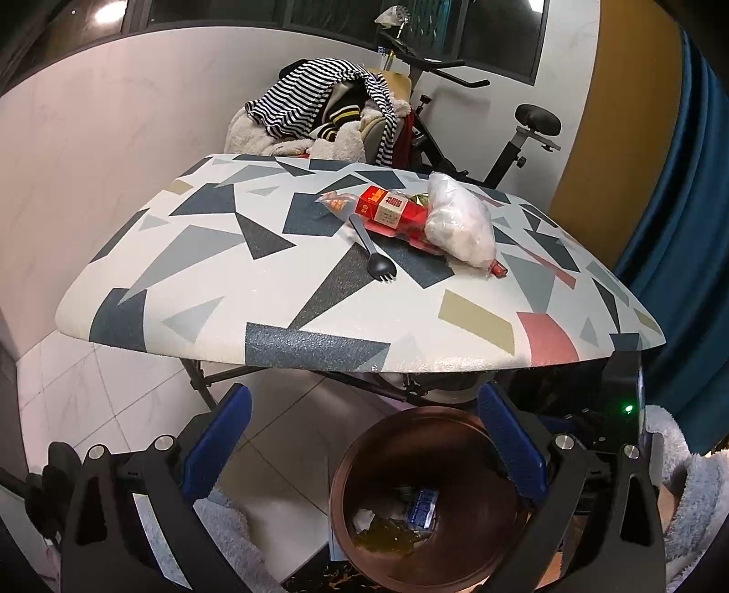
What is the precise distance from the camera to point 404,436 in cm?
38.4

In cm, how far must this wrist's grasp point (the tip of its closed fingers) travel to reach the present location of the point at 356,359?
9.0

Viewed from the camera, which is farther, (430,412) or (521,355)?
(430,412)

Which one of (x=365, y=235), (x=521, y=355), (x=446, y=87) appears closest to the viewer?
(x=521, y=355)

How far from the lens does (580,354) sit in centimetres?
26.0

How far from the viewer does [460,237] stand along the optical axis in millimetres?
296

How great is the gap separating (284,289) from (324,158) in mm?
664

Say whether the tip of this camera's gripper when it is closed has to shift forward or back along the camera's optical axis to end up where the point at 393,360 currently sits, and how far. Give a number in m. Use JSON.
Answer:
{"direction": "forward", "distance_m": 0.095}

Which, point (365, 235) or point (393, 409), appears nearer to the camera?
point (365, 235)

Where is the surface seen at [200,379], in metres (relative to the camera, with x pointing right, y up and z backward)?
(-0.274, -0.129, -0.406)

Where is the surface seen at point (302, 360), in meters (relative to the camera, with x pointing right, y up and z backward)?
(-0.046, -0.045, -0.213)

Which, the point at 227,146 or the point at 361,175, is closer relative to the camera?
the point at 361,175

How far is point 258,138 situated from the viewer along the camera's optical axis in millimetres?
825

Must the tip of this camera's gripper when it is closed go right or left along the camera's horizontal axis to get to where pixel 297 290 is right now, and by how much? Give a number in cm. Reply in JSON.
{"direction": "left", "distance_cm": 6.1}

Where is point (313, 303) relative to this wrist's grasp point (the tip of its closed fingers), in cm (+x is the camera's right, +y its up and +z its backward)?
(-4.4, 3.4, -12.0)

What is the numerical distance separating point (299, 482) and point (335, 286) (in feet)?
1.69

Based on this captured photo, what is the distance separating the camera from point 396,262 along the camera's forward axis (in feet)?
1.05

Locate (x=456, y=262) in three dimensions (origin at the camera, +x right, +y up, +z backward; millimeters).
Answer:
(122, 53, -346)

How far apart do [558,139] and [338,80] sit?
3.414 ft

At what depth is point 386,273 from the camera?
294 mm

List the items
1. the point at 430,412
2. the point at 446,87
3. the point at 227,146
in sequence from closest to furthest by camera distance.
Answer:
the point at 430,412 < the point at 227,146 < the point at 446,87

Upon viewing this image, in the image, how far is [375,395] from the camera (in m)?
0.74

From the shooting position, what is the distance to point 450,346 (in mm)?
239

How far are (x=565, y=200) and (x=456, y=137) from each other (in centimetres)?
85.6

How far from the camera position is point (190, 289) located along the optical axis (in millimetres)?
238

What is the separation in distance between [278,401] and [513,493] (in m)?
0.59

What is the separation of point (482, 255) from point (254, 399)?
640 millimetres
